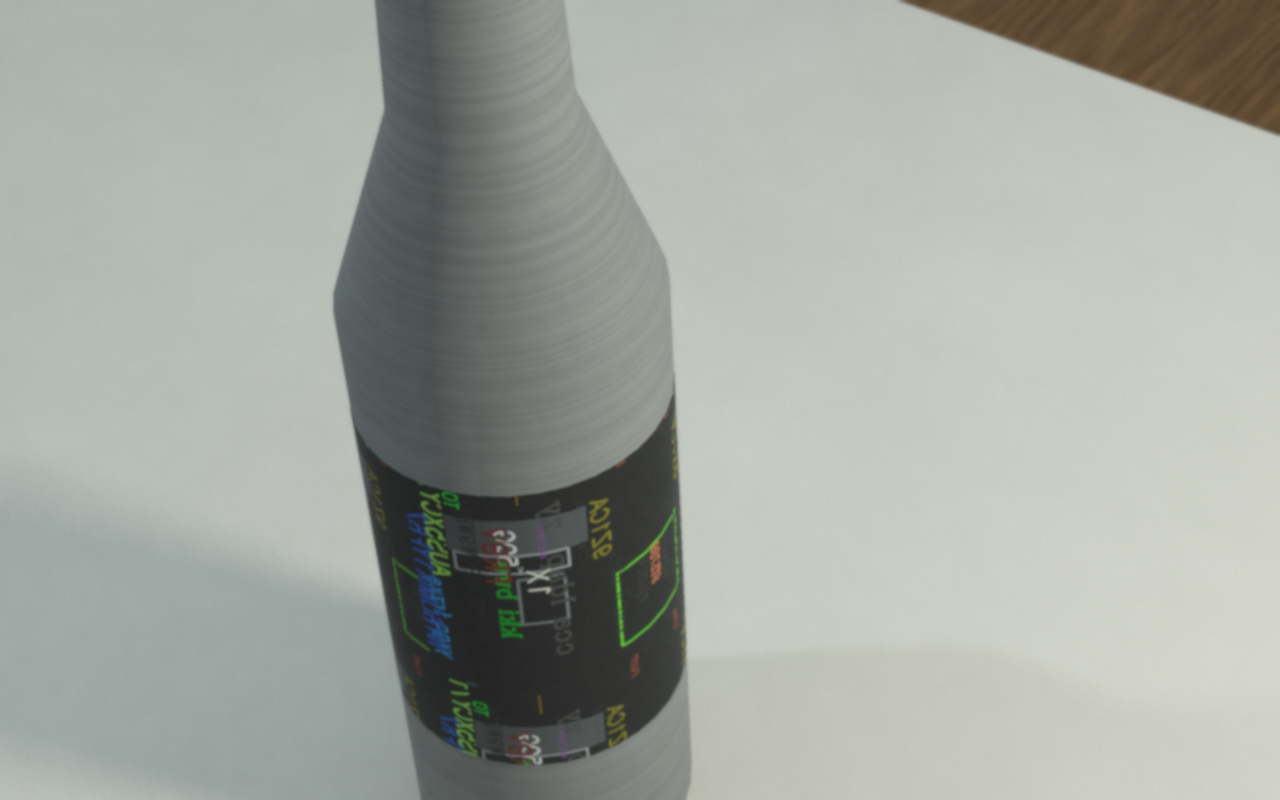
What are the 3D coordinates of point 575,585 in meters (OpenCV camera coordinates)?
(-0.012, 0.034, 0.406)

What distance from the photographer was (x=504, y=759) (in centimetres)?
43.8

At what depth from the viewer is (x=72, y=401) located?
58.4 cm

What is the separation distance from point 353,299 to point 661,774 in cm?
13.5

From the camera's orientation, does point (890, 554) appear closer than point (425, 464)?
No

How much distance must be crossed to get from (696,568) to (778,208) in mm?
141

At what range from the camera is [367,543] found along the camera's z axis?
21.29 inches

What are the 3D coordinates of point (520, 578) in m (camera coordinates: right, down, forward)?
(-0.022, 0.032, 0.402)

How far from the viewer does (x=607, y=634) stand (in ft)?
1.373

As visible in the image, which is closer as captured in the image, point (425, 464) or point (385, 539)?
point (425, 464)

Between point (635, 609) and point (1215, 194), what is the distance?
0.282 meters

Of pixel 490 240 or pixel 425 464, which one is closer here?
pixel 490 240

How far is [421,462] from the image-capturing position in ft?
1.269

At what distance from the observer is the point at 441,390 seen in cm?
37.3

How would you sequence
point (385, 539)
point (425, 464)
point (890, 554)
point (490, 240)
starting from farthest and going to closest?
point (890, 554) > point (385, 539) > point (425, 464) > point (490, 240)

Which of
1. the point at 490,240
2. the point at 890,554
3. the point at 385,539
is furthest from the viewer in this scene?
the point at 890,554

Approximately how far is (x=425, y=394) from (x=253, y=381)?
0.222 meters

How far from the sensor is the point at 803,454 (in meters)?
0.557

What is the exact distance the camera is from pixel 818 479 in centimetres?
55.0

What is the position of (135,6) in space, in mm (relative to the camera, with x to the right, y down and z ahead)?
(-165, -129, 726)

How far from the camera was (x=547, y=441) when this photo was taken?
380mm

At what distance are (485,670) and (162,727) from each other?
11.5cm

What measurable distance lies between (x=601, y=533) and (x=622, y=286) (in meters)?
0.050
